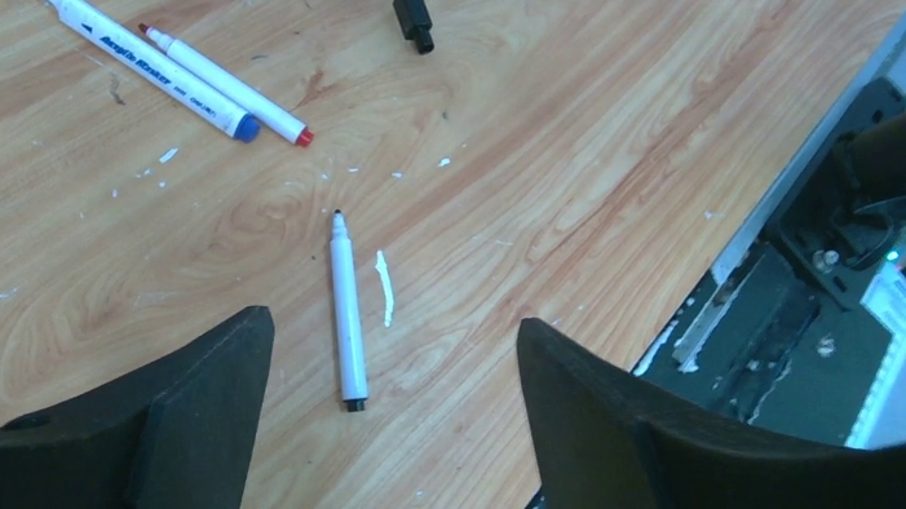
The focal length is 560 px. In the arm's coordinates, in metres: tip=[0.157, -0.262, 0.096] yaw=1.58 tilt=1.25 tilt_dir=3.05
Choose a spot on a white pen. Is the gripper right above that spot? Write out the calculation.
White pen: pixel (78, 14)
Where the gripper would land: (329, 374)
Gap right in the picture ≈ -0.118 m
Gap up in the picture ≈ 0.136 m
Picture right, in the arm's axes = (cos(yaw), sin(yaw)) = (cos(1.58), sin(1.58)) = (-0.009, 1.000)
Picture up, in the arm's axes = (-sin(yaw), cos(yaw)) = (-1.000, -0.009)
Move = gap right × picture right + gap up × picture up = -0.118 × (-0.009, 1.000) + 0.136 × (-1.000, -0.009) = (-0.135, -0.119) m
New position = tip + move = (0.157, -0.262) + (-0.135, -0.119) = (0.022, -0.381) m
Distance to move = √((-0.135)² + (-0.119)²) = 0.180 m
Lined up (within 0.02 m)? 0.180 ≥ 0.02, so no
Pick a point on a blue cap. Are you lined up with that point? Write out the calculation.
Blue cap: pixel (246, 133)
Where the gripper would land: (329, 374)
Gap right in the picture ≈ -0.045 m
Gap up in the picture ≈ 0.097 m
Picture right, in the arm's axes = (cos(yaw), sin(yaw)) = (cos(1.58), sin(1.58)) = (-0.009, 1.000)
Picture up, in the arm's axes = (-sin(yaw), cos(yaw)) = (-1.000, -0.009)
Move = gap right × picture right + gap up × picture up = -0.045 × (-0.009, 1.000) + 0.097 × (-1.000, -0.009) = (-0.097, -0.046) m
New position = tip + move = (0.157, -0.262) + (-0.097, -0.046) = (0.060, -0.308) m
Distance to move = √((-0.097)² + (-0.046)²) = 0.107 m
Lined up (within 0.02 m)? 0.107 ≥ 0.02, so no
